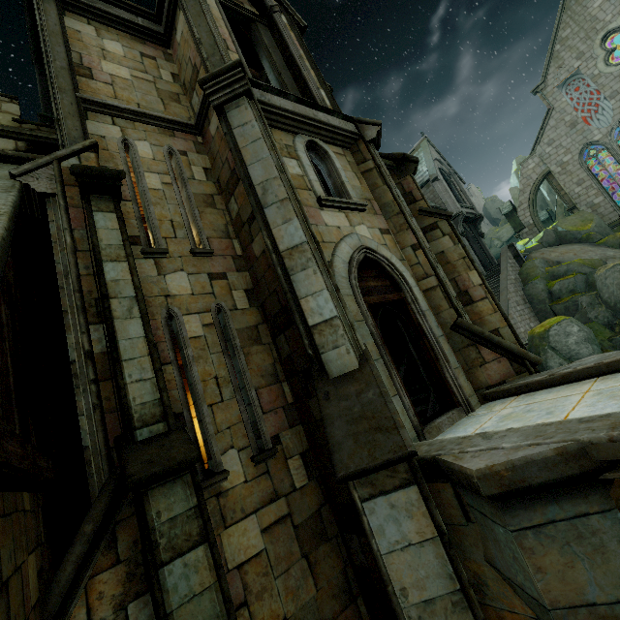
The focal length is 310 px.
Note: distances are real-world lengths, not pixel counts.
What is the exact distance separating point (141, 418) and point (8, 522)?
1.88 m

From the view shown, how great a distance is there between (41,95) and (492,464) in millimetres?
18684

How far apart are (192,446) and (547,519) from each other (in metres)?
4.02

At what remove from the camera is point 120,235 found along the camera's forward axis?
5430mm

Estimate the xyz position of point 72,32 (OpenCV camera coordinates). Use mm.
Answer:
(-5835, -6809, 7605)

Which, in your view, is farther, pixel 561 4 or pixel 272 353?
pixel 561 4

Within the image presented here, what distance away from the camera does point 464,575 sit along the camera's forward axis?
11.0ft

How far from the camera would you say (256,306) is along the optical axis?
272 inches

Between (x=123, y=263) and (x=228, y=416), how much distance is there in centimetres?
318

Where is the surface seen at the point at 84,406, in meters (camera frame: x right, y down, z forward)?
(-3.16, 1.35, 4.34)

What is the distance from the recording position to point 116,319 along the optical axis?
15.8 ft

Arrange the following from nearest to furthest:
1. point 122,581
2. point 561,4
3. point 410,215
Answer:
point 122,581, point 410,215, point 561,4

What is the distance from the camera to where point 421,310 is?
6.82 meters

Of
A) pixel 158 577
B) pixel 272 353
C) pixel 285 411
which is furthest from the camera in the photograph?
pixel 272 353

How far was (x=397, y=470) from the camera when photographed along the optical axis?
146 inches

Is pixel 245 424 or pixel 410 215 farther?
pixel 410 215

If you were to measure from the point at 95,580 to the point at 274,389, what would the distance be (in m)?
3.54

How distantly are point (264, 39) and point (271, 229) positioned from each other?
8.50m

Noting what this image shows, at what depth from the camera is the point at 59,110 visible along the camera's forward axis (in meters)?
6.29

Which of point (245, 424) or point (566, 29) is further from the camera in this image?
point (566, 29)

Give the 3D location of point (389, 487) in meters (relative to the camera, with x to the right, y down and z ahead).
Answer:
(0.95, 2.11, 3.69)

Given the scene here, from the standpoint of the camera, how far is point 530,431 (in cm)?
324

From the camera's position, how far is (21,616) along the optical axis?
2.51 m
